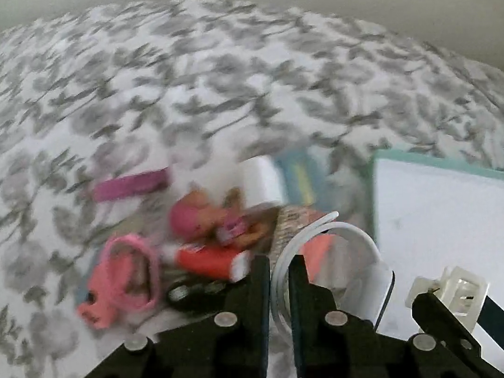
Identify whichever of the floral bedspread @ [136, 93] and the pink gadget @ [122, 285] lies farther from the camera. the floral bedspread
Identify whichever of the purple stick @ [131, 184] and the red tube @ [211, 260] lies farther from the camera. the purple stick
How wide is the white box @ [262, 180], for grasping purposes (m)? roughly 0.038 m
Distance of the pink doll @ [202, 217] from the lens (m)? roughly 0.215 m
